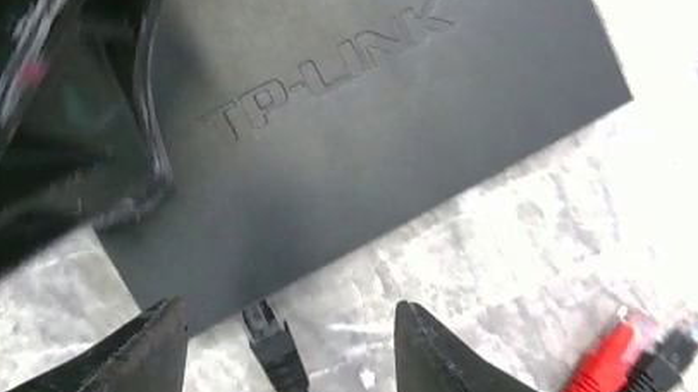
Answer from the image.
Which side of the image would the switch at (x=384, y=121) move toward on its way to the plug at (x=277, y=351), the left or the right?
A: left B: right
A
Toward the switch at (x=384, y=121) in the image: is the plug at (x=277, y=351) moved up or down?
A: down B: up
B
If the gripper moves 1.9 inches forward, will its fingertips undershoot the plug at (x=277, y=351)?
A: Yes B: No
B
